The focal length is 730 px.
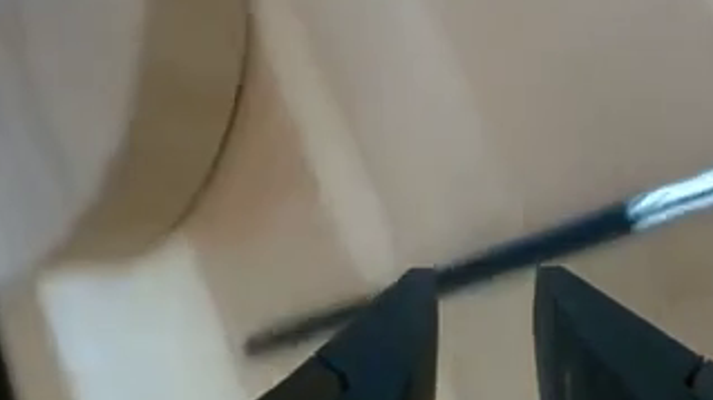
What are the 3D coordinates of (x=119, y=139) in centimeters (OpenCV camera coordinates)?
(-5.4, -1.4, 17.3)

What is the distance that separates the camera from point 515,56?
0.149m

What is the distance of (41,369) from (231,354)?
88mm

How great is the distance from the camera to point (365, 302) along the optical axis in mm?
174

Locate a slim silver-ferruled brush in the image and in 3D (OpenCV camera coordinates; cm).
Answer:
(595,220), at (4.8, 0.4, 14.1)

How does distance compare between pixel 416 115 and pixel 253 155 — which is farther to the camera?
pixel 253 155

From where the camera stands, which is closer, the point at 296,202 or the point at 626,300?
the point at 626,300

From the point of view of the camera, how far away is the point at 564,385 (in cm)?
8.7

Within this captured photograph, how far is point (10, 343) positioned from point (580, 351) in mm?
233

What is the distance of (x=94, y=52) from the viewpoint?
174mm

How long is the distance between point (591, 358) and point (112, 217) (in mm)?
144

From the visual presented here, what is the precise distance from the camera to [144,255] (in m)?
0.220

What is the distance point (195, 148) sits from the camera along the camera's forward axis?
19.1 centimetres

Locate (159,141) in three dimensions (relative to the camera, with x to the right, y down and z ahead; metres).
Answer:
(-0.047, -0.014, 0.181)

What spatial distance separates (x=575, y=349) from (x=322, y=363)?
2.9 cm

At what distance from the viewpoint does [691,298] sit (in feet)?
0.430

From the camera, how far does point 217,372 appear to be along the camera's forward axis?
0.204 metres

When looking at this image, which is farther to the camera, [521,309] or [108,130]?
[108,130]
